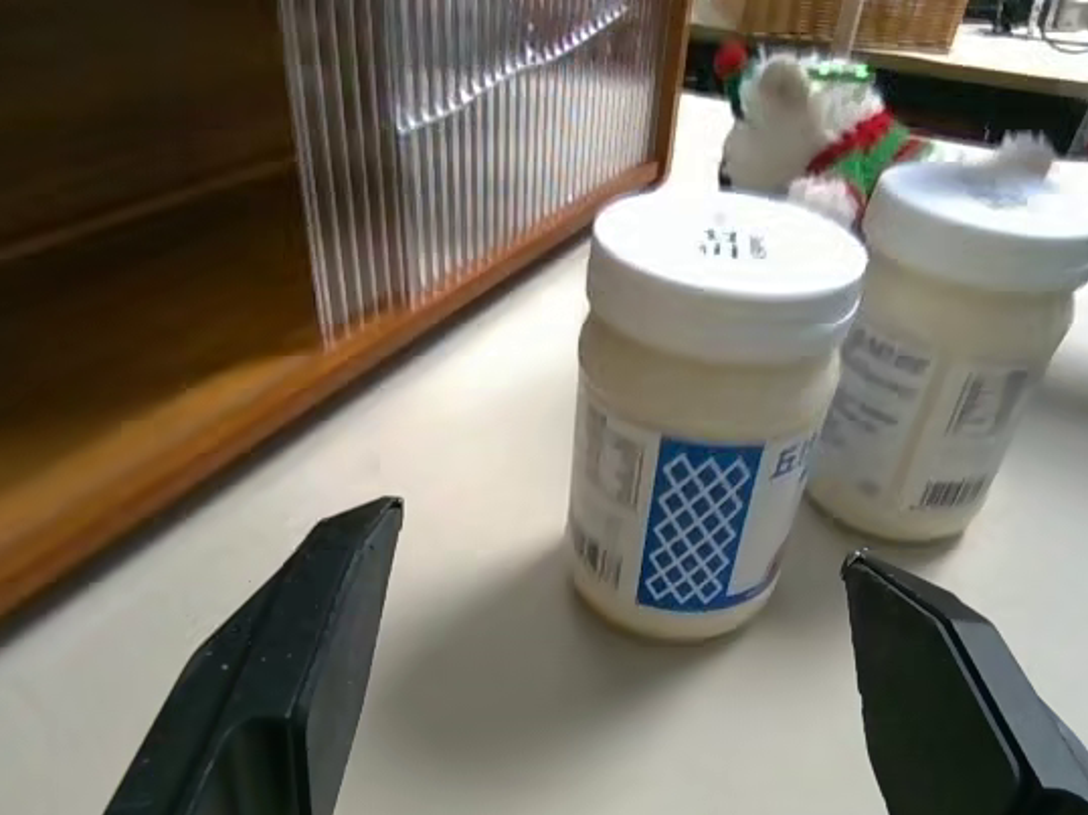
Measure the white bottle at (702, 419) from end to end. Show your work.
Physical span ≈ 11.2 cm
Edge pixels: (669, 638), (737, 194)
Span in the image = √((737 − 669)² + (638 − 194)²) = 449 px
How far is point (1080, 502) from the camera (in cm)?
27.1
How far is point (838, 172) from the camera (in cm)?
34.7
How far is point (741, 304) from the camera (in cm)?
15.7
